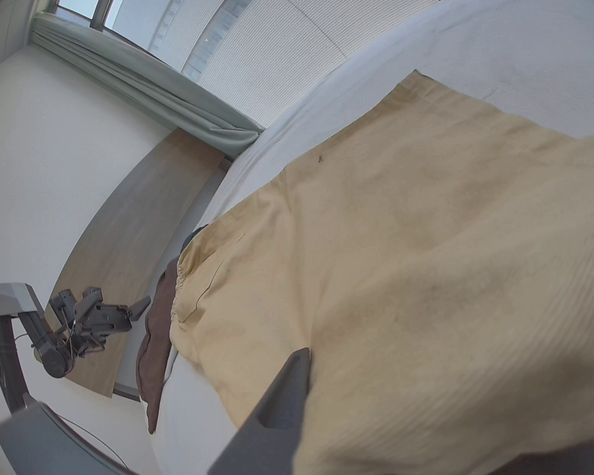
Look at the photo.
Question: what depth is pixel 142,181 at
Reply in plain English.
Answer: It's 0.904 meters away.

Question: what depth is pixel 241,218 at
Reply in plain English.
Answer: It's 0.233 meters away.

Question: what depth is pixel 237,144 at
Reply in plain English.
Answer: It's 1.156 meters away.

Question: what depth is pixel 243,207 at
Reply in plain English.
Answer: It's 0.236 meters away.

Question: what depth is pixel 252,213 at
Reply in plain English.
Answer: It's 0.221 meters away.

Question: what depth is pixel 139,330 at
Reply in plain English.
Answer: It's 0.670 meters away.

